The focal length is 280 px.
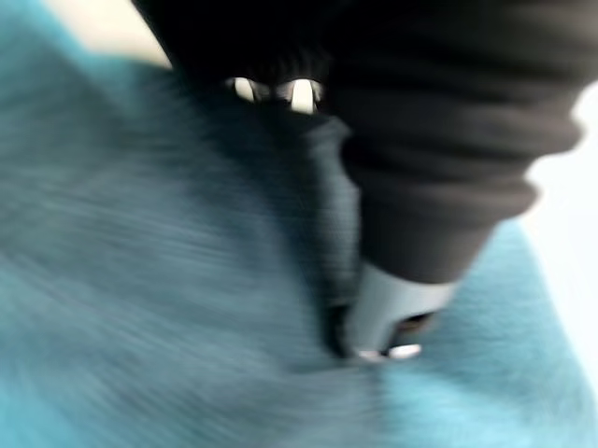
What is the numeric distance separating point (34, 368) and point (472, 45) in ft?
0.655

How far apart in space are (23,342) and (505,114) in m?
0.204

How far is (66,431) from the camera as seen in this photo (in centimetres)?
11.2

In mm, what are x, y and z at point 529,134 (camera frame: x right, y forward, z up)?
(77, 98, 33)

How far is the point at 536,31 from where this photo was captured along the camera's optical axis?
7.9cm

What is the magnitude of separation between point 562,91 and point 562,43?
0.059ft

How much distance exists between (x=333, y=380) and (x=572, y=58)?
13.4cm

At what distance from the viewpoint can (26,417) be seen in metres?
0.108

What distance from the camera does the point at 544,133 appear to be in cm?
10.0

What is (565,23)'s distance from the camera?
3.08 inches

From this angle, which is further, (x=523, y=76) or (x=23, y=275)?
(x=23, y=275)

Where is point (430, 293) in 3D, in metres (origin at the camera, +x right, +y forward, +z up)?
(0.041, 0.095, -0.021)

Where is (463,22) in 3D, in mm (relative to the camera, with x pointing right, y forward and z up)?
(46, 82, 61)

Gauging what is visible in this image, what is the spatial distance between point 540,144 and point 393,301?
78 millimetres

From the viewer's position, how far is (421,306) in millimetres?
95

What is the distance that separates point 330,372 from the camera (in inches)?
4.41

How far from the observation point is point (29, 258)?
0.440 ft

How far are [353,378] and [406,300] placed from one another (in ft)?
0.141

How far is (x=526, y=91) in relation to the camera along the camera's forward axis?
0.091 m
